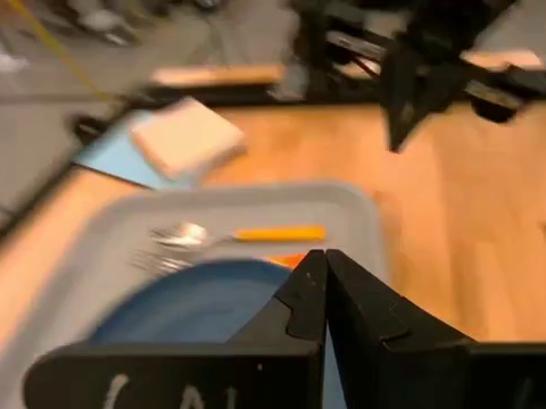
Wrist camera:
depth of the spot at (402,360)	5.1 cm
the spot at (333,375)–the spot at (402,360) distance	26.8 cm
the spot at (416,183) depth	43.8 cm
